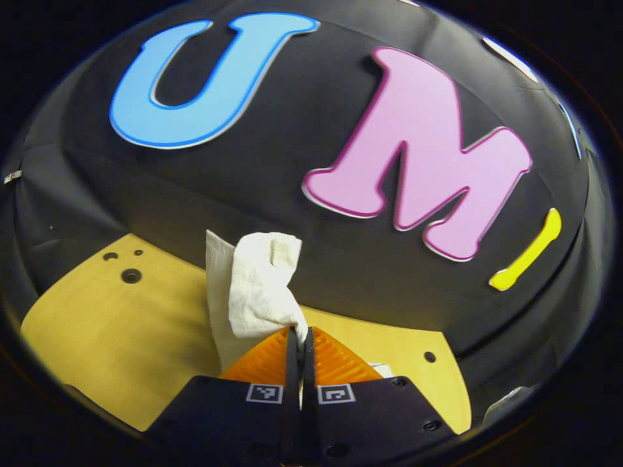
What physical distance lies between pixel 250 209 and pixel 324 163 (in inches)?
5.61

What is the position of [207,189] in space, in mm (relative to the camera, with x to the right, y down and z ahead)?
(-167, -83, 298)

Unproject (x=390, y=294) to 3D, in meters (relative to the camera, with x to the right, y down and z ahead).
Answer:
(0.176, 0.153, 0.419)

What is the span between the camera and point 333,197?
0.289 metres

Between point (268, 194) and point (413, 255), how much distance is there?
27.4 centimetres

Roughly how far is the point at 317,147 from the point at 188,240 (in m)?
0.343

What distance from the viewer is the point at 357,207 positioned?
0.969 feet

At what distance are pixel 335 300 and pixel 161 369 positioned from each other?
412 millimetres

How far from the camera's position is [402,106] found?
200 mm

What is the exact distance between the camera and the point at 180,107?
205mm

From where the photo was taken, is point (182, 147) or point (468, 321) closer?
point (182, 147)

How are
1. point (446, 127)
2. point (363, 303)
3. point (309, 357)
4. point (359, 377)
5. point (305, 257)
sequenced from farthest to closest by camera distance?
point (363, 303), point (305, 257), point (446, 127), point (309, 357), point (359, 377)

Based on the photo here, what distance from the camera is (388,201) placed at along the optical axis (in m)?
0.283

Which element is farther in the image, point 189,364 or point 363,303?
point 363,303

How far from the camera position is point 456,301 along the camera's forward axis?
0.418 meters

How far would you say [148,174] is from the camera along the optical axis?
0.928 ft

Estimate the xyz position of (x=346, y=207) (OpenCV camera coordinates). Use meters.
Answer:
(0.052, -0.043, 0.297)

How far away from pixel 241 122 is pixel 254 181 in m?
0.101

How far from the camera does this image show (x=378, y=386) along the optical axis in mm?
57

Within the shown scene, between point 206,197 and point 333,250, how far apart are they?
0.779 feet

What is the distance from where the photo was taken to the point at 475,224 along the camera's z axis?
284 mm

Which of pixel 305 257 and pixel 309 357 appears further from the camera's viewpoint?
pixel 305 257

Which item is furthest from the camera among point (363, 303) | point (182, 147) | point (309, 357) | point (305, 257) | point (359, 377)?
point (363, 303)
